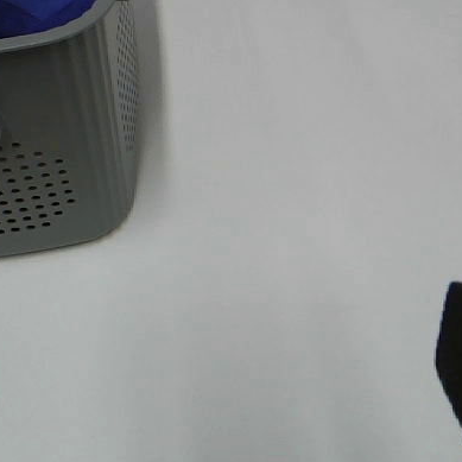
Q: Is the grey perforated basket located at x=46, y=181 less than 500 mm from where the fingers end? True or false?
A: True
